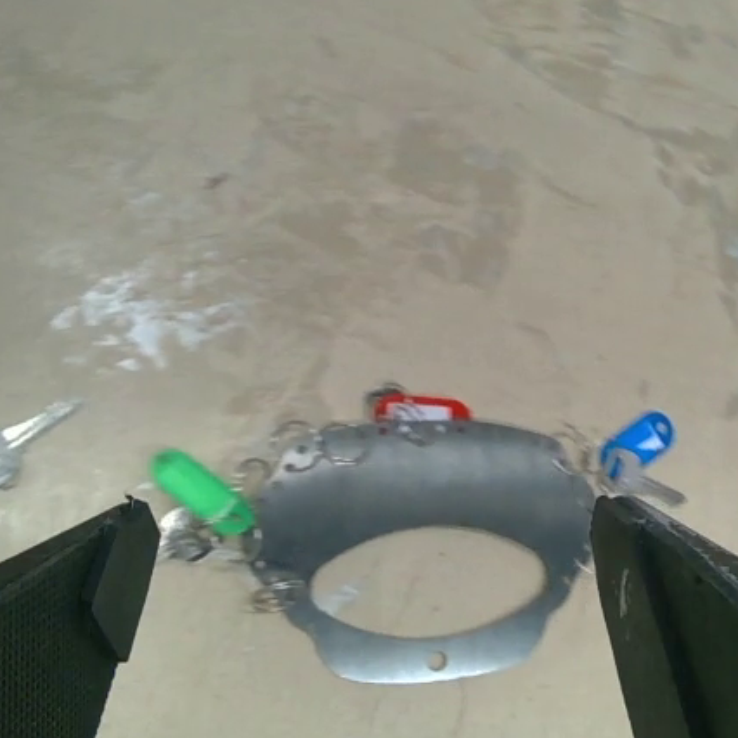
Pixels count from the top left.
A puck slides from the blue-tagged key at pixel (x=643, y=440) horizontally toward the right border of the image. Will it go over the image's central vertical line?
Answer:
no
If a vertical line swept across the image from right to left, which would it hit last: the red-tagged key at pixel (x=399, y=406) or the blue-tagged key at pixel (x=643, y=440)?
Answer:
the red-tagged key
